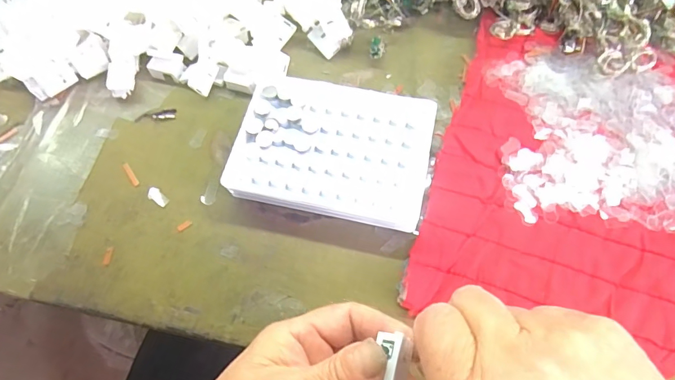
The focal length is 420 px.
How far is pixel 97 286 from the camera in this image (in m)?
0.276

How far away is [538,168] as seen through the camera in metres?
0.299

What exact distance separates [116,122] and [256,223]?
0.483ft

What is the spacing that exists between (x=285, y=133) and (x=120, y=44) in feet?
0.552

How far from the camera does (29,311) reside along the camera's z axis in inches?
39.17

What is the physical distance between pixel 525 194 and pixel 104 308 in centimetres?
28.7

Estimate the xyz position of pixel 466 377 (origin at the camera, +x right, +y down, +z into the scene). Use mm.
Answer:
(45, 65, 147)

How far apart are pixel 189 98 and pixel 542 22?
0.297m

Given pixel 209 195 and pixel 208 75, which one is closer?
pixel 209 195

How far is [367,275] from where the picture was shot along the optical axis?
0.912 feet

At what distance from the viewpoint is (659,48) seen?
344mm

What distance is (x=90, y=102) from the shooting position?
34.3 centimetres

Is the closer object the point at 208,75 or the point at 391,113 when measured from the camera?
the point at 391,113

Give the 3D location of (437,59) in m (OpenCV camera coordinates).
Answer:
(0.083, -0.109, 0.353)

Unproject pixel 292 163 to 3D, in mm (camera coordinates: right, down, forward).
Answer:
(-30, -18, 286)

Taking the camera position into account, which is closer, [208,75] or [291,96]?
[291,96]

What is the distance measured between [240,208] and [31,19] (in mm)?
225

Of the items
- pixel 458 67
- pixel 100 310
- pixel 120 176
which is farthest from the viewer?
pixel 458 67

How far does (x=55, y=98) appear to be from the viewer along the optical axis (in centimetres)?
34.1

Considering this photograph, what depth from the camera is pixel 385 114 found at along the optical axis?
303 mm

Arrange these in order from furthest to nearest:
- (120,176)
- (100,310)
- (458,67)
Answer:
(458,67) > (120,176) > (100,310)

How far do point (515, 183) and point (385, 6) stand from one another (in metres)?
0.187

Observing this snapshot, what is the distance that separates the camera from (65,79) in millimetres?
341
